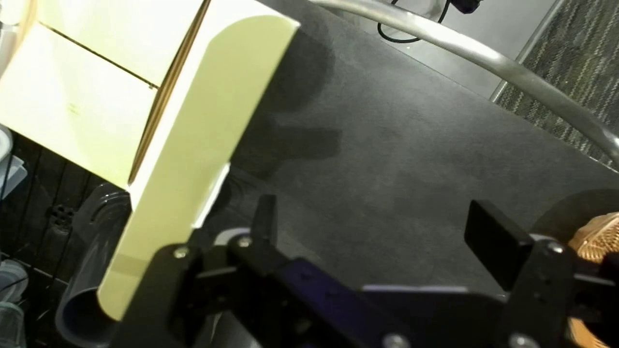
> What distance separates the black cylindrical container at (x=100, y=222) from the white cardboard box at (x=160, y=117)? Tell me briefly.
Somewhere around 16.0 cm.
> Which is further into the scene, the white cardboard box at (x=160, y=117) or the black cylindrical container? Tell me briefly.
Farther: the black cylindrical container
